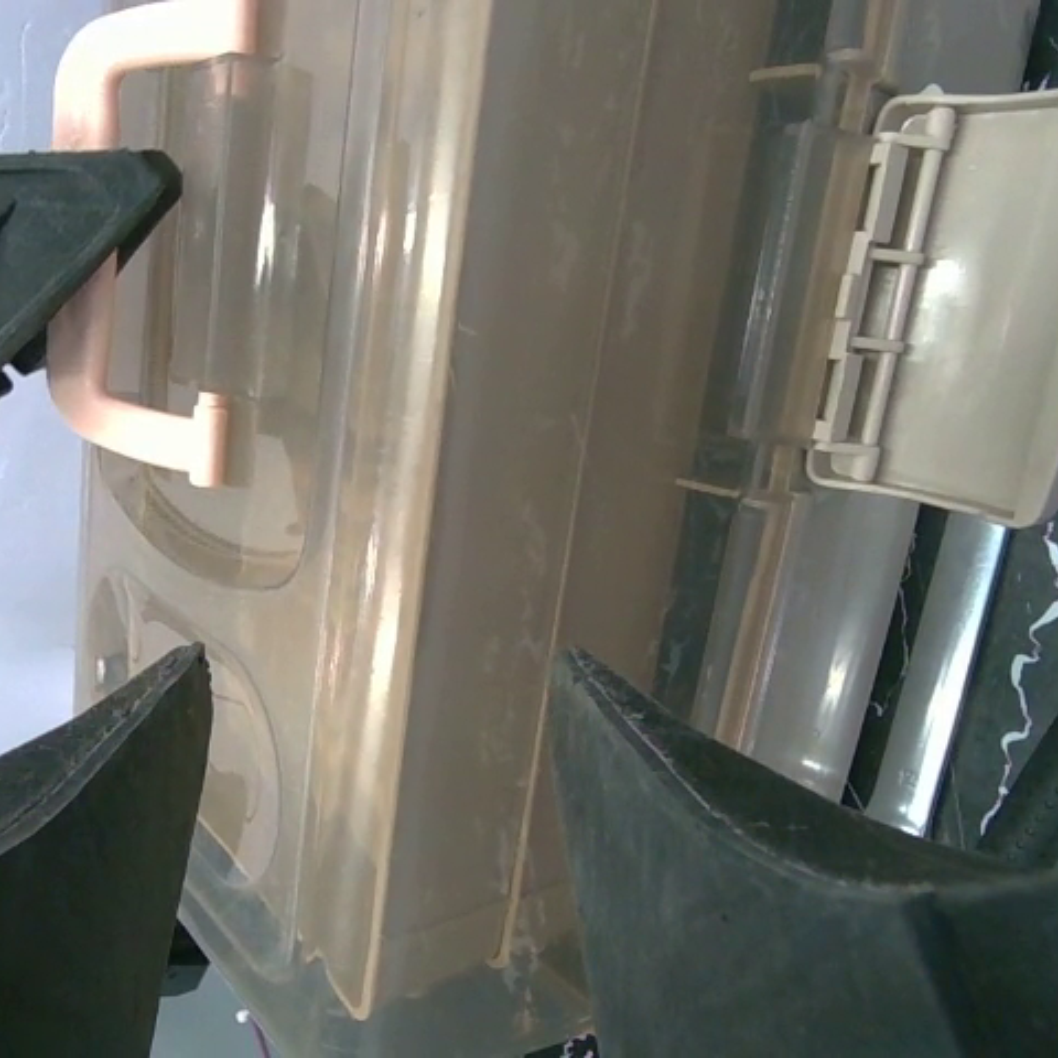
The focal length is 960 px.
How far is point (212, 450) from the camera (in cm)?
25.1
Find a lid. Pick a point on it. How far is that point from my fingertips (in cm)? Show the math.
Where the fingertips would meet: pixel (375, 661), depth ≈ 14.9 cm
Lid: pixel (992, 258), depth ≈ 20.2 cm
Ahead = object depth - fingertip depth = 20.2 - 14.9 = 5.3 cm
Right of the fingertips ≈ 13.1 cm
Down from the fingertips ≈ -7.9 cm
Straight-line distance = √(ahead² + right² + down²) = √(5.3² + 13.1² + (-7.9)²) = 16.2 cm
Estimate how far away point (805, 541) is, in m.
0.245
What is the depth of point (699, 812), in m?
0.081
